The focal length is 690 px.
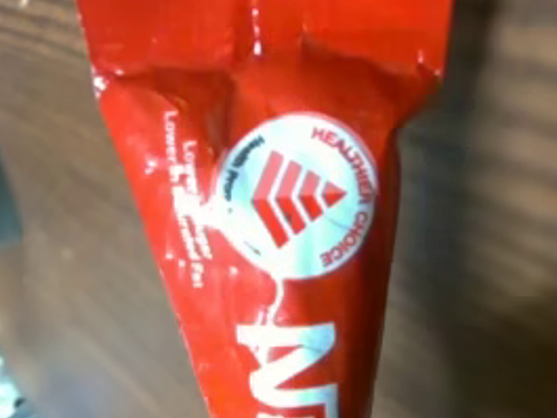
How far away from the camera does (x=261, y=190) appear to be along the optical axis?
0.064m

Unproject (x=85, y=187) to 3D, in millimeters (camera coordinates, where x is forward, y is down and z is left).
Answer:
(211, -6, 59)

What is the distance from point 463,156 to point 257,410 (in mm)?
38

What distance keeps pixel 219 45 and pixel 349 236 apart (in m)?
0.022

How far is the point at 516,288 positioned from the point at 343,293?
2.7 centimetres

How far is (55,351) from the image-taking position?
15.01 inches

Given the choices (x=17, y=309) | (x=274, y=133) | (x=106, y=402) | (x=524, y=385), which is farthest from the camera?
(x=17, y=309)

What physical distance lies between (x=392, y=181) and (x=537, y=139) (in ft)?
0.057

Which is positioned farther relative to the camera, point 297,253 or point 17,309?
point 17,309

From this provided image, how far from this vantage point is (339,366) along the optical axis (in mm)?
67

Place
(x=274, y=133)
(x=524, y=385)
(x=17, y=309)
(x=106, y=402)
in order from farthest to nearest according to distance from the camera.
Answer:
(x=17, y=309), (x=106, y=402), (x=524, y=385), (x=274, y=133)

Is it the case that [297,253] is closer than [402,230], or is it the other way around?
[297,253]

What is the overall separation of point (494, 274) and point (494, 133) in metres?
0.018

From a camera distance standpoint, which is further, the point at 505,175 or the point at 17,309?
the point at 17,309

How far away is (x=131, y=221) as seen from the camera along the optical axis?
7.38 inches

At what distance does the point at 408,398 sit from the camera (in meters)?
0.109

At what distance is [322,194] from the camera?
64 millimetres

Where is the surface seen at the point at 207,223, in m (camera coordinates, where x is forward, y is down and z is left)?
(0.066, 0.002, 0.007)

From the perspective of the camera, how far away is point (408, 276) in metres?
0.097

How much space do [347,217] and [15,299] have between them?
0.393m

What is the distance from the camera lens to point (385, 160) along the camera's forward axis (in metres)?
0.065

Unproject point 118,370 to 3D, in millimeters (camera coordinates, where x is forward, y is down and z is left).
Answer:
(273, 66, 65)

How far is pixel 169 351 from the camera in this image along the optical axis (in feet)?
0.677
